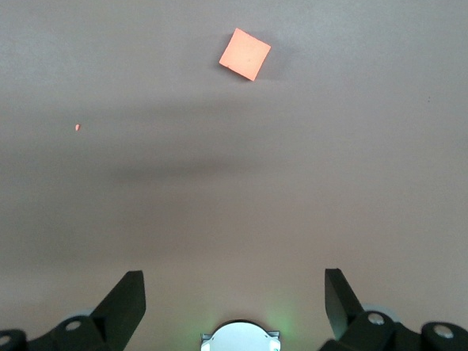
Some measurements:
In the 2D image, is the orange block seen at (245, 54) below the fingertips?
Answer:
no
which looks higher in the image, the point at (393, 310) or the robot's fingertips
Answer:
the robot's fingertips
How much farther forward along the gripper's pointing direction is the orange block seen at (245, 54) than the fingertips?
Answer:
33.9 centimeters
